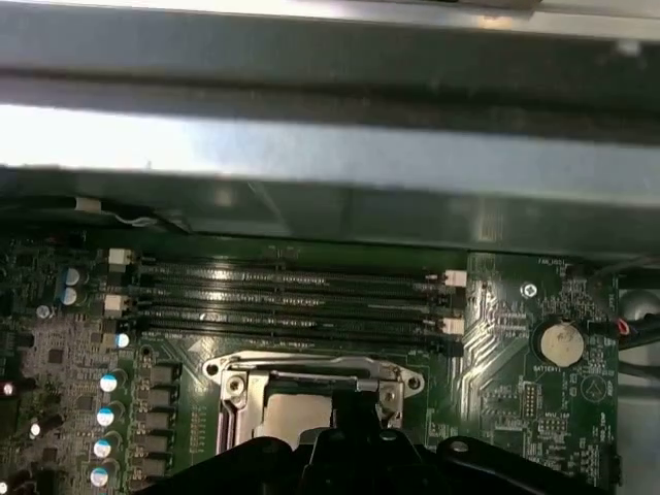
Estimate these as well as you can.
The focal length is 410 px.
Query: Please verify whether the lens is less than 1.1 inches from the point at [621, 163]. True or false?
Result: False.
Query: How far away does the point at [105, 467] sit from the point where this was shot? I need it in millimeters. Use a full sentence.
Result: The distance from the camera to the point at [105, 467] is 184 millimeters.
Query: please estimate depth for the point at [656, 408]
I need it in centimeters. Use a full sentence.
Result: Measured from the camera, the point at [656, 408] is 20.3 centimeters away.
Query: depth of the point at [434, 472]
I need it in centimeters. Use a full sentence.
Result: Measured from the camera, the point at [434, 472] is 8.9 centimeters away.
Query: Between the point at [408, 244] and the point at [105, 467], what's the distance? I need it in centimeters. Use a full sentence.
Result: distance from the point at [408, 244] to the point at [105, 467] is roughly 17.2 centimeters
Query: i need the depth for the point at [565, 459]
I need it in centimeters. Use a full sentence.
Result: The point at [565, 459] sits 18.8 centimeters from the camera.
